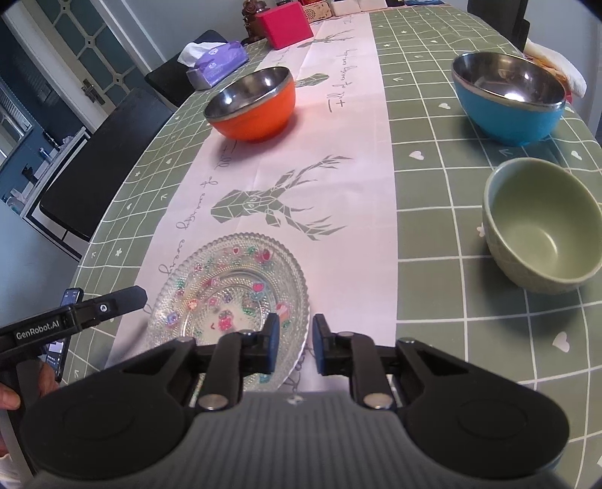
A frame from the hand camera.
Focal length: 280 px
how far away is the spot at (x=92, y=213) from the camera in this shot
A rough figure will do. Write numbers in words.

Four hundred forty-four millimetres

What's the distance from my viewpoint to the spot at (x=259, y=52)? A rough figure will do. Write numbers in words.

Six hundred seventy-six millimetres

Depth check: is the spot at (x=151, y=228) in front of the spot at (x=394, y=119) from the camera's point of view? (Y/N)

N

